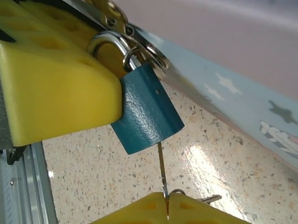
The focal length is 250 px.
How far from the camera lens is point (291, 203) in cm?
11.5

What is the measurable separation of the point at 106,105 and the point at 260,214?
0.331 ft

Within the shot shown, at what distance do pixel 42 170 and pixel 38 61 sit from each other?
0.295m

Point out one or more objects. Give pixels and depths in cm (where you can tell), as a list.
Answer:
- thin key [161, 166]
- blue padlock [149, 111]: 7.9 cm

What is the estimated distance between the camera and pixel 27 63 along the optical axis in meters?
0.073

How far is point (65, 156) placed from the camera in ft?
0.940

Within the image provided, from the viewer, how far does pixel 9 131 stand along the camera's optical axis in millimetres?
83

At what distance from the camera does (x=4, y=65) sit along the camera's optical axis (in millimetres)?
72

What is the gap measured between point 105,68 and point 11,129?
0.036 m

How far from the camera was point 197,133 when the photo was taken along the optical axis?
162 millimetres

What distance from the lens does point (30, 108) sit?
0.254 feet

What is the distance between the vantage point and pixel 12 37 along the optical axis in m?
0.076

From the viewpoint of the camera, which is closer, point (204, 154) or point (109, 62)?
point (109, 62)

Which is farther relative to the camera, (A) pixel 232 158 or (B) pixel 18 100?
(A) pixel 232 158

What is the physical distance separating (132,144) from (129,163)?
0.410 ft

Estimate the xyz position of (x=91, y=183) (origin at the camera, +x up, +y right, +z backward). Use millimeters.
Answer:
(-69, -55, -241)

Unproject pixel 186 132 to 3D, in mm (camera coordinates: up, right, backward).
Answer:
(-14, 26, -168)
